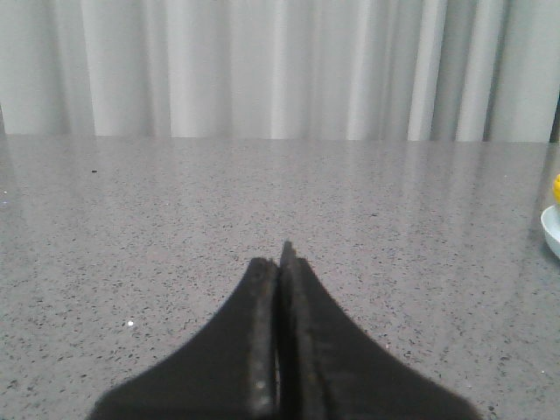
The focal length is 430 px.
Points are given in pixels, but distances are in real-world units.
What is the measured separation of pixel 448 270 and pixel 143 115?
59.6cm

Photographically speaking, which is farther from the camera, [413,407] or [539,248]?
[539,248]

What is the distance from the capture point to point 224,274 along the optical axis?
31.8 centimetres

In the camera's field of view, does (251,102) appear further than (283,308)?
Yes

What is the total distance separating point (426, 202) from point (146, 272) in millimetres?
296

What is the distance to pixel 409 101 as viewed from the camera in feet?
2.426

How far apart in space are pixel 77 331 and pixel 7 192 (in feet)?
0.984

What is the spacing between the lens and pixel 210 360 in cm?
6.9

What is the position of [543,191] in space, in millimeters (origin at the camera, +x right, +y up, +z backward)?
(305, -1, -502)

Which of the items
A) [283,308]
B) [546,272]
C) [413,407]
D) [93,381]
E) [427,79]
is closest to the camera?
[413,407]

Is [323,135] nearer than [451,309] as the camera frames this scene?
No

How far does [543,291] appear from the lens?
0.300 m

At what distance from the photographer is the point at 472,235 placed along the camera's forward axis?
38.4 centimetres

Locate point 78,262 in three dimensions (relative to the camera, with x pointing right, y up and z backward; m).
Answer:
(-0.156, -0.056, -0.333)

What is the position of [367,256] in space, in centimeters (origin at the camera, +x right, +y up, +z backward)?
(7.0, -5.3, -34.6)

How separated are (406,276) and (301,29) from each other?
498mm

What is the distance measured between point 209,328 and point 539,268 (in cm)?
33.0

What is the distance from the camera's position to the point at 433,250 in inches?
14.04

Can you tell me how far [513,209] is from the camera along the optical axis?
0.447 meters

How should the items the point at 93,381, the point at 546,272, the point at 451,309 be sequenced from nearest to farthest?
the point at 93,381 → the point at 451,309 → the point at 546,272

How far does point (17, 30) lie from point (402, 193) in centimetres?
65.2

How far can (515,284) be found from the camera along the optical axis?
0.308 m

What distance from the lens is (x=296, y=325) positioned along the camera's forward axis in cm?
8.7
